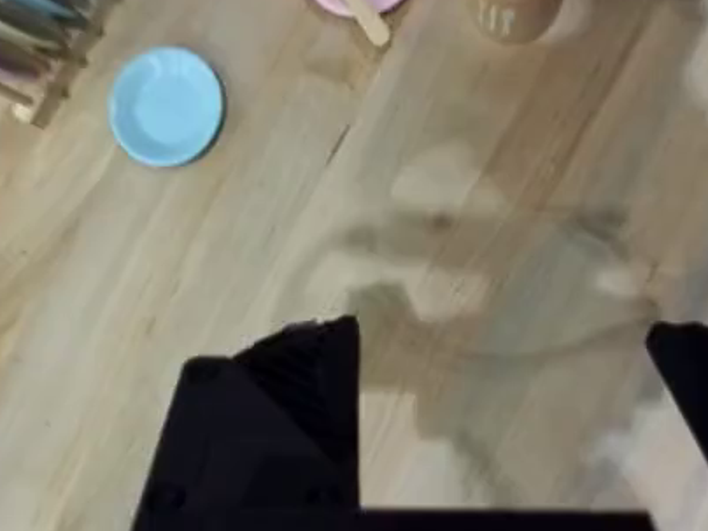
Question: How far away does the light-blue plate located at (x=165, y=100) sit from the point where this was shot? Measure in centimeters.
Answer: 43.0 centimeters

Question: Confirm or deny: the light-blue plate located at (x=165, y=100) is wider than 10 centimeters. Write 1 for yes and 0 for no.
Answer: 0

